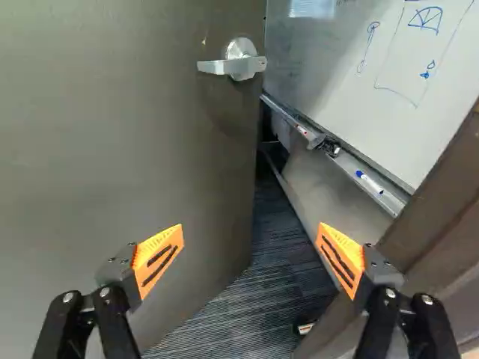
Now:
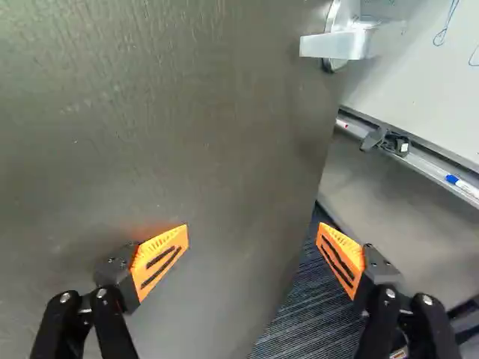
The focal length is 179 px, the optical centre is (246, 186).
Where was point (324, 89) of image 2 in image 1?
[236, 94]
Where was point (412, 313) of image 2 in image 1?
on the gripper
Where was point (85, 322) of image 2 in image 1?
on the gripper
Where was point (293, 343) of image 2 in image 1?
[239, 306]
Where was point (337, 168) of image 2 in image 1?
[307, 172]
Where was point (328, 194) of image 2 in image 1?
[300, 195]
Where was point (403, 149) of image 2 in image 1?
[335, 152]
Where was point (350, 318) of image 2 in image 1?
[293, 295]
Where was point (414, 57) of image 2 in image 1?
[345, 81]
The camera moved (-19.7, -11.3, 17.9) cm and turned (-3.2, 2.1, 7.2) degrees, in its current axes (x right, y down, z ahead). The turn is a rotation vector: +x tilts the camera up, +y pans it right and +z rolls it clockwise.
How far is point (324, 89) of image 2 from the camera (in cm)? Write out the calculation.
Match in image 1: (236, 94)
Lens distortion: small
Corrected for the turn = (236, 94) rotated by (3.2, -2.1, -7.2) degrees = (216, 83)
Shift in x = 216 − 324 = -108 px
Pixels from centre = 216 − 246 = -30 px
Depth = (focal length × move right − pixels from centre × move ahead) ÷ shift = (179 × (-19.7) − (-30) × 17.9) ÷ (-108) = (-3526.3 − (-537)) ÷ (-108) = -2989.3 ÷ (-108) = 27.7 cm
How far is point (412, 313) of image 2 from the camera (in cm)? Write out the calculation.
Match in image 1: it moves with the camera, so can't triangulate
Depth by eye ≈ 9.6 cm
